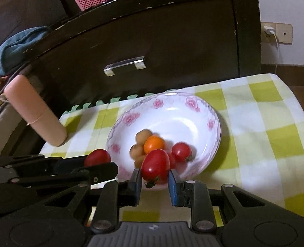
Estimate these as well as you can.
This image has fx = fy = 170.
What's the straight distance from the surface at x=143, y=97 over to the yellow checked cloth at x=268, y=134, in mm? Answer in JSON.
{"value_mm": 268}
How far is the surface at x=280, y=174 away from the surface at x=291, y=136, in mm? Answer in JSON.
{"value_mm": 68}
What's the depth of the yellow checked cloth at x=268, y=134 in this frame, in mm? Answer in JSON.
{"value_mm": 228}
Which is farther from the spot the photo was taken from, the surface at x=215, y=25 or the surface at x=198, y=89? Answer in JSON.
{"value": "surface at x=198, y=89"}
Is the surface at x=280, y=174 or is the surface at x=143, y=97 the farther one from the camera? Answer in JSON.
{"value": "surface at x=143, y=97"}
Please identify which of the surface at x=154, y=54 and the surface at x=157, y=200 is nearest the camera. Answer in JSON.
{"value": "surface at x=157, y=200"}
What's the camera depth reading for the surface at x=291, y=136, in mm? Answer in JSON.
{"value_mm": 206}
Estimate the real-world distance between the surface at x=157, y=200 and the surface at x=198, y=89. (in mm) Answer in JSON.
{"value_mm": 229}
